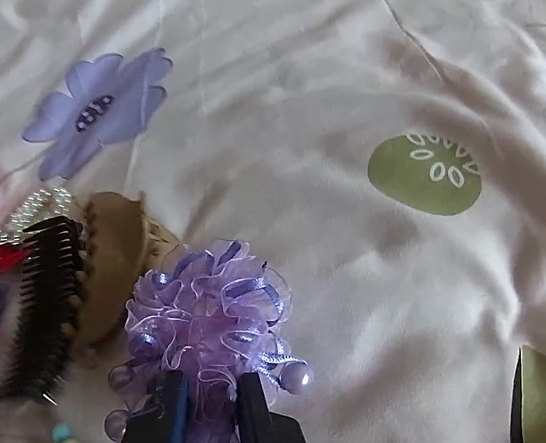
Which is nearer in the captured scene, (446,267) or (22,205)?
(446,267)

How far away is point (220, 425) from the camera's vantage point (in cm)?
10.9

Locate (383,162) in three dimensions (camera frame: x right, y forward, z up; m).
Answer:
(0.065, 0.226, 0.035)

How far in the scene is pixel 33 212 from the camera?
0.276 m

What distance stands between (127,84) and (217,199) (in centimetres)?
19.5

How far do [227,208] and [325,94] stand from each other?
0.124 meters

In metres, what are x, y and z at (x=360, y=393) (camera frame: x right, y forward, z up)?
(0.037, 0.144, -0.066)

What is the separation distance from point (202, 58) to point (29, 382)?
0.301 meters

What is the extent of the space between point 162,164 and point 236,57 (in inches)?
5.19

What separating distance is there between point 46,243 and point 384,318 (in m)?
0.192

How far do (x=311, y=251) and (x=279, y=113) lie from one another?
0.125 metres

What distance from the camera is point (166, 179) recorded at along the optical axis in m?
0.261

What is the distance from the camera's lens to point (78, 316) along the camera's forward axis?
0.556 feet

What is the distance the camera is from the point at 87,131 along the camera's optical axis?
13.14 inches

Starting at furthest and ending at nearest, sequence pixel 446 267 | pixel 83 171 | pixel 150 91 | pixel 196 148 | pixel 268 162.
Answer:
pixel 150 91 → pixel 83 171 → pixel 196 148 → pixel 268 162 → pixel 446 267

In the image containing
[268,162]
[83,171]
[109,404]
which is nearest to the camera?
[109,404]

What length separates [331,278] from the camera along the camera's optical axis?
0.182 metres

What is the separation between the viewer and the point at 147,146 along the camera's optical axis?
0.294 metres

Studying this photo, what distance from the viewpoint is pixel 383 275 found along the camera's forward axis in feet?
0.589

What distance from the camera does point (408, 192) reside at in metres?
0.209

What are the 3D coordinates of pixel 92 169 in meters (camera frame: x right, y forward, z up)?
(-0.143, 0.296, 0.045)

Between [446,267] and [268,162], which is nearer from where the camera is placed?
[446,267]

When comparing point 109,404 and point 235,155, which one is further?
point 235,155
